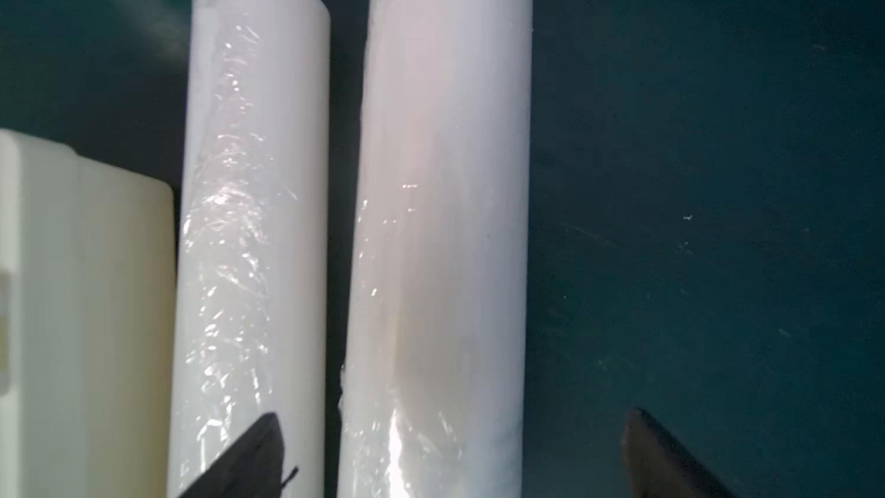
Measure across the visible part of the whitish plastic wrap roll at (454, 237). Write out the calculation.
Real size: about 6.2 cm
Opposite edges: (355, 235), (526, 239)
Size in pixels = sqrt((526 - 355)^2 + (239 - 235)^2) = 171 px
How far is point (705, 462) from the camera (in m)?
0.181
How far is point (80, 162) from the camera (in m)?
0.140
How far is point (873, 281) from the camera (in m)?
0.189
